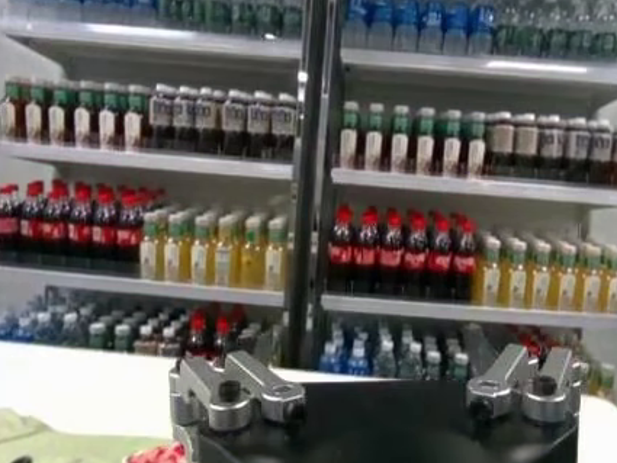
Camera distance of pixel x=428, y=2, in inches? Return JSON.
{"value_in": 53}

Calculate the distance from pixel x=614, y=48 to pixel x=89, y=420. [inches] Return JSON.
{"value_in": 60}

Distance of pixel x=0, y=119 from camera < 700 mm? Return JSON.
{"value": false}

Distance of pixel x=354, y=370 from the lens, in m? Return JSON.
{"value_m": 1.35}

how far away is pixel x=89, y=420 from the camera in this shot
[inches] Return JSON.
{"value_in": 20}

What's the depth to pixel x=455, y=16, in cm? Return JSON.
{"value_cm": 134}

